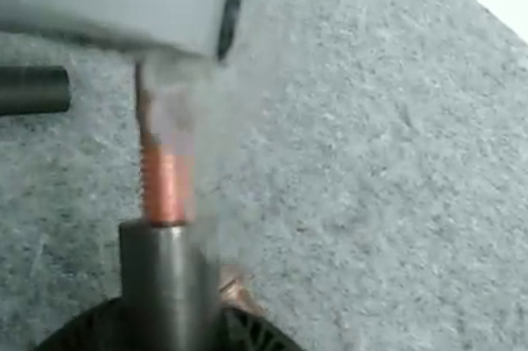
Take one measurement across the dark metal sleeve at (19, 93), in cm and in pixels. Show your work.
Actual size ≈ 1.6 cm
Edge pixels: (18, 67), (21, 113)
Size in pixels = √((21 − 18)² + (113 − 67)²) = 46 px
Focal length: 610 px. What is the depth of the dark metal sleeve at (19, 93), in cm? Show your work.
Distance from the camera = focal length × actual size ÷ size in pixels = 610 × 1.6 ÷ 46 = 21.2 cm
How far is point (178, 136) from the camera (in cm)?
10.3
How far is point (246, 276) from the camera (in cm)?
21.8
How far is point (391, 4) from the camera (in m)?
0.369
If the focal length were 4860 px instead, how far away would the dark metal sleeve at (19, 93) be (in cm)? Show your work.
Distance from the camera = focal length × actual size ÷ size in pixels = 4860 × 1.6 ÷ 46 = 169.0 cm
